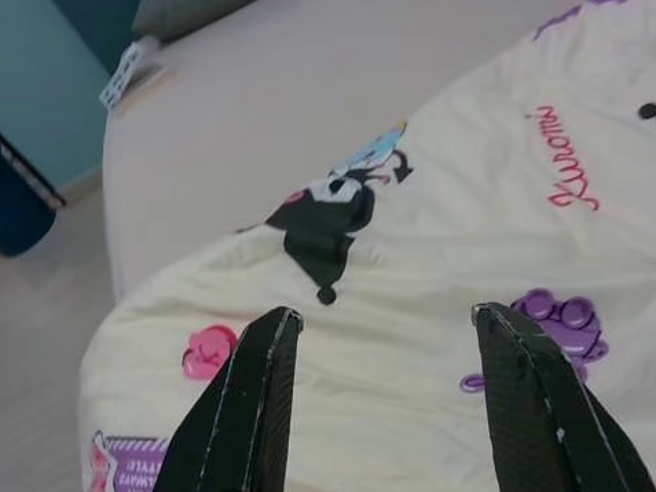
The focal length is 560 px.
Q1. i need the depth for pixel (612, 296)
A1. The depth is 43.0 cm.

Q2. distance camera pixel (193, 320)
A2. Roughly 57.3 cm from the viewpoint.

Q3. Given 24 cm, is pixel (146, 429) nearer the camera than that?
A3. no

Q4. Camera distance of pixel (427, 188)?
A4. Looks like 57.9 cm.

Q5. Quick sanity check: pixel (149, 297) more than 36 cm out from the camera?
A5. yes

